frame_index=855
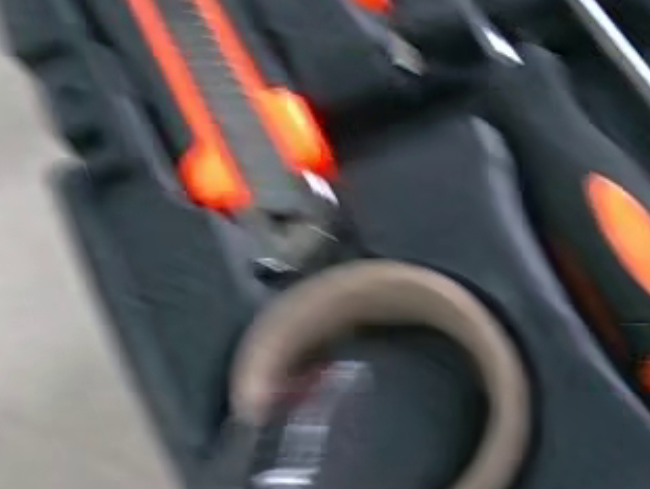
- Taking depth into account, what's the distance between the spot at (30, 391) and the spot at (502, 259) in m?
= 0.098
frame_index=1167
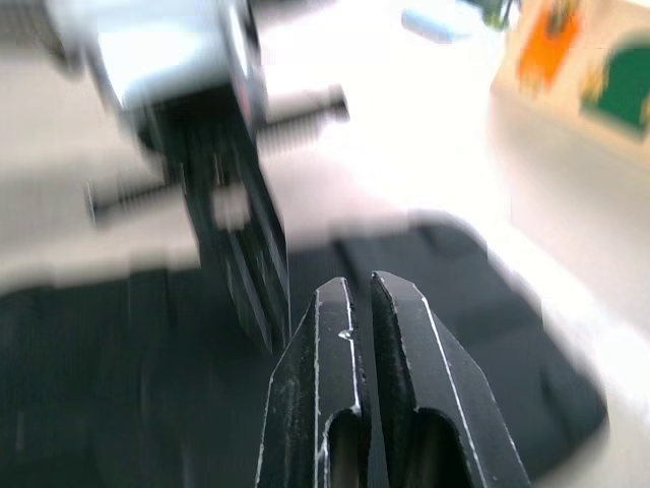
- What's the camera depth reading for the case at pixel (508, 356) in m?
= 0.185
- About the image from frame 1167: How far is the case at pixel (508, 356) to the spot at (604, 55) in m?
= 0.326
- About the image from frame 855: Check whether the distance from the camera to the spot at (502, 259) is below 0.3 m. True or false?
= true
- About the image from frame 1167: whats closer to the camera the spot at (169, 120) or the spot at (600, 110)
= spot at (169, 120)
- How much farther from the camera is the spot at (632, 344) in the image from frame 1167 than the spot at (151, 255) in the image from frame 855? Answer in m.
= 0.048
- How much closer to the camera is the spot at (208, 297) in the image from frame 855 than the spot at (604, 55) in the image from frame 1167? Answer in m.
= 0.198
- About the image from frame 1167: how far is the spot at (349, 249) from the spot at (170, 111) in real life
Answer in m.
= 0.124
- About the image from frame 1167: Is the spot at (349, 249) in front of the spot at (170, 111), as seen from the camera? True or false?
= false
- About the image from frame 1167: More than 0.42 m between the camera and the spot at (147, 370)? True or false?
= false
